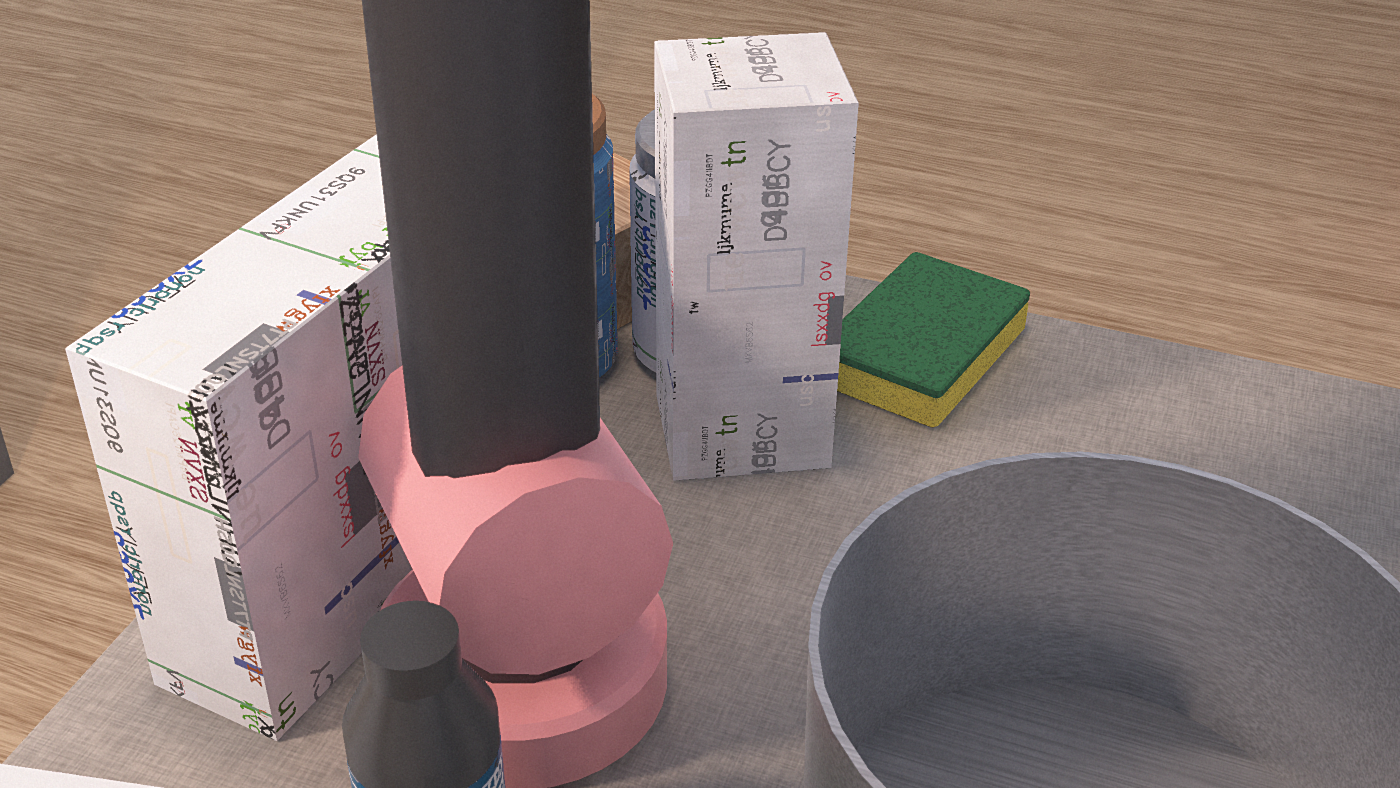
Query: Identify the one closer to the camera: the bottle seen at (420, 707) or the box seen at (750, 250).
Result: The bottle
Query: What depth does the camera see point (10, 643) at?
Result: 1.899 m
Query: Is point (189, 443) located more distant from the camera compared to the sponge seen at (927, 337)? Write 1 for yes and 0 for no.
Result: 0
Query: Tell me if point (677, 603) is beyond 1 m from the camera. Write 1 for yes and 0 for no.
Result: 0
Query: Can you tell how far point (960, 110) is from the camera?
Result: 2.966 m
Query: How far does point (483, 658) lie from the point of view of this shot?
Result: 0.575 m
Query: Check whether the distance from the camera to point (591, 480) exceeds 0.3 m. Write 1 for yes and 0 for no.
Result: 1
